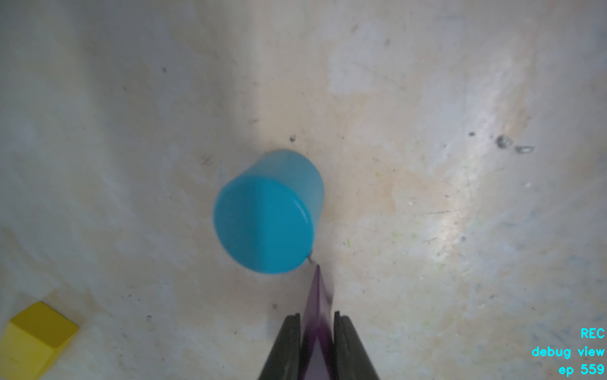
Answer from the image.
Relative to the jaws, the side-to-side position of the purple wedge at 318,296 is 0.3 cm to the right.
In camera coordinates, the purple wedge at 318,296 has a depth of 8.7 cm.
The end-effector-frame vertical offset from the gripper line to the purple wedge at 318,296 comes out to 1.6 cm up.
